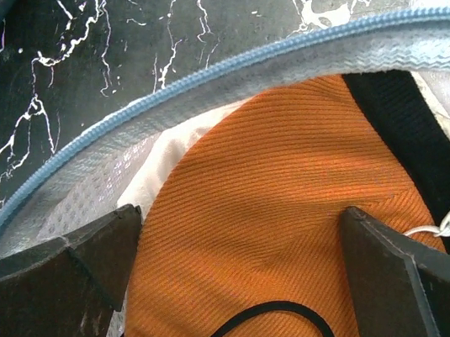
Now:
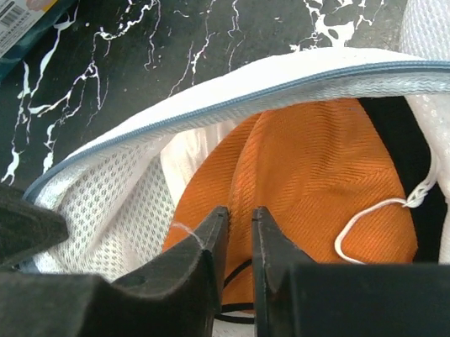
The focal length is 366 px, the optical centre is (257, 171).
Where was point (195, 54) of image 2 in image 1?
[162, 68]
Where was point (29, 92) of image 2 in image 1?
out of view
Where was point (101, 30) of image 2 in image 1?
[39, 55]
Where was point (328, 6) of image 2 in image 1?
out of view
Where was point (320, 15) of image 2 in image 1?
[306, 2]
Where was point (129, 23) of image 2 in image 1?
[74, 43]
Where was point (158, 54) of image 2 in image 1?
[116, 75]
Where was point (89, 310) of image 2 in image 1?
on the gripper
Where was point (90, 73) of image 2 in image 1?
[34, 110]
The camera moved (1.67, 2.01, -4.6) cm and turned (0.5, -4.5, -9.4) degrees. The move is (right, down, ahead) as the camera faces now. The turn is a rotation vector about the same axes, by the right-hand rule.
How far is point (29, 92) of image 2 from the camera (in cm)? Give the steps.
Same point in image 1: out of view, so can't triangulate
Estimated depth ≈ 30.6 cm
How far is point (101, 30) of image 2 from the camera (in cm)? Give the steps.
Same point in image 1: (39, 55)
Lens distortion: small
Corrected for the turn = (39, 55) rotated by (-0.5, 4.5, 9.4) degrees = (97, 33)
Shift in x = 97 − 101 = -4 px, too small to triangulate
Estimated depth ≈ 29.7 cm
